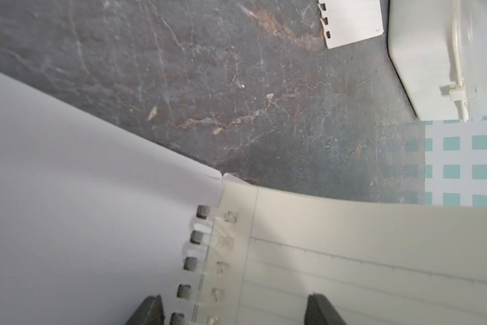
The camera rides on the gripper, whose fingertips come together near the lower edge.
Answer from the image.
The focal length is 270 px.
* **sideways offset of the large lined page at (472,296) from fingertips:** right: 3 inches
